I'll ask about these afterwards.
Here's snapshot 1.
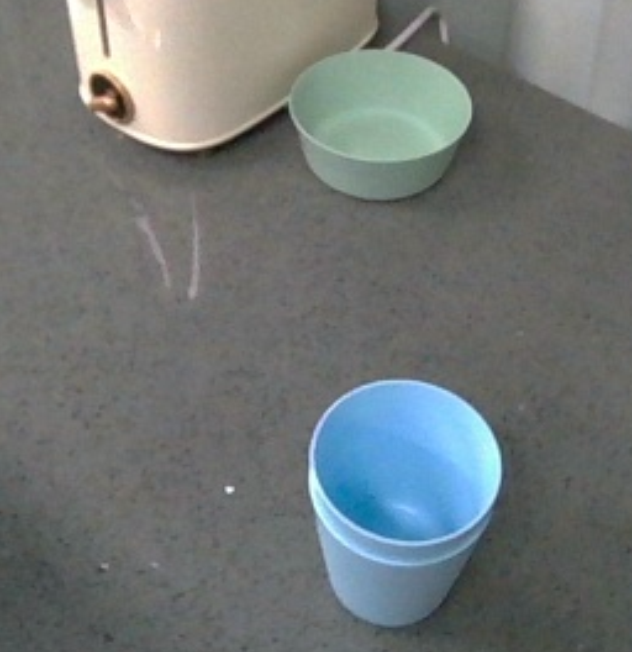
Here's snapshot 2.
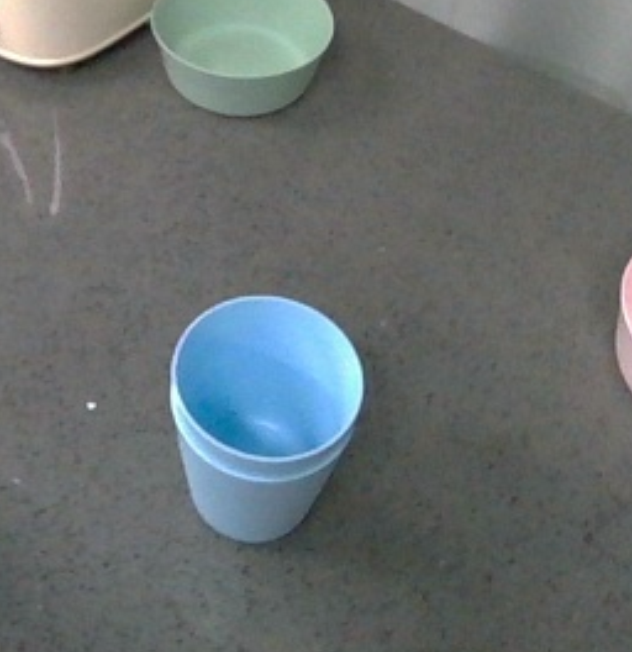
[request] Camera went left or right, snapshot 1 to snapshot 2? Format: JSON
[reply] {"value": "right"}
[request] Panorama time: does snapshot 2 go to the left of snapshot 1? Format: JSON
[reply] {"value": "no"}
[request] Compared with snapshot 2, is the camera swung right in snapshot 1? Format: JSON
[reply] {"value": "no"}
